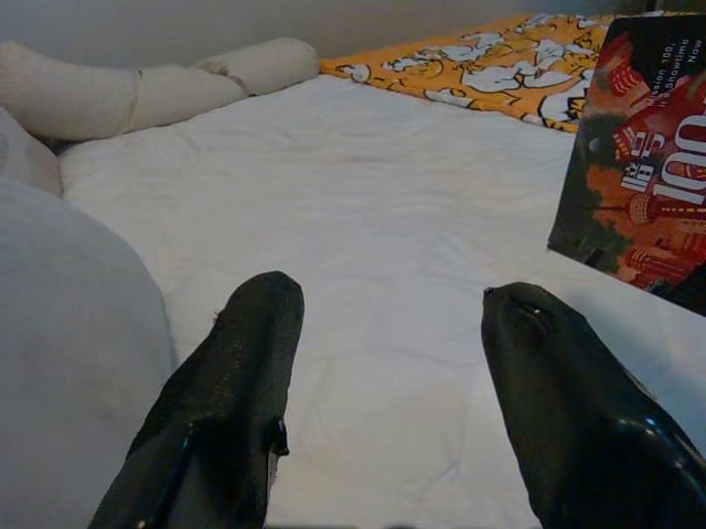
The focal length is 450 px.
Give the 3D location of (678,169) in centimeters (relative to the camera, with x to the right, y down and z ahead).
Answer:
(17.0, -5.2, 23.7)

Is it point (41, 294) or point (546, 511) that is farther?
point (41, 294)

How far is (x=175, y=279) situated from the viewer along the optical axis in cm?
50.3

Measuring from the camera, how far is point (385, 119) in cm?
86.6

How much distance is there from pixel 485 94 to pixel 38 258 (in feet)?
2.72

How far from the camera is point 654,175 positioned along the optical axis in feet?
0.81

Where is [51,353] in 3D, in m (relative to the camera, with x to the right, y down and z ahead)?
(-0.148, 0.041, 0.218)

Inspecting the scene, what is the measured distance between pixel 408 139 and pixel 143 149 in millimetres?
516

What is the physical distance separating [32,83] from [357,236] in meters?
0.79

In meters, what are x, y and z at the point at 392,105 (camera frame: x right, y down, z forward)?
(0.073, -0.335, 0.927)

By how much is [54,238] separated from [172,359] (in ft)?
0.46

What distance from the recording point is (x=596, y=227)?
281 millimetres

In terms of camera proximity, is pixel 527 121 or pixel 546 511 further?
pixel 527 121

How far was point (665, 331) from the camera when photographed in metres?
0.37

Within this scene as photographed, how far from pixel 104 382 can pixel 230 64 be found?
1055 millimetres

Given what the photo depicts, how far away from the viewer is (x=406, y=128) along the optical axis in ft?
2.69

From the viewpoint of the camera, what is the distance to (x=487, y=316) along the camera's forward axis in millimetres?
101

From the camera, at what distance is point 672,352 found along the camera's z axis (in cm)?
35.8

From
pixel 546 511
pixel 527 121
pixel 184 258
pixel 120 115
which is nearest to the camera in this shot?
pixel 546 511

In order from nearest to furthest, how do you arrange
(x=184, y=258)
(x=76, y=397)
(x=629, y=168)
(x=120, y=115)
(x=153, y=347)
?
(x=76, y=397) < (x=629, y=168) < (x=153, y=347) < (x=184, y=258) < (x=120, y=115)

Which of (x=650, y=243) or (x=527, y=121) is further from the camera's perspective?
(x=527, y=121)

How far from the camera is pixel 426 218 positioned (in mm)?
554

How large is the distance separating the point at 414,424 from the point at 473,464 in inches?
1.81
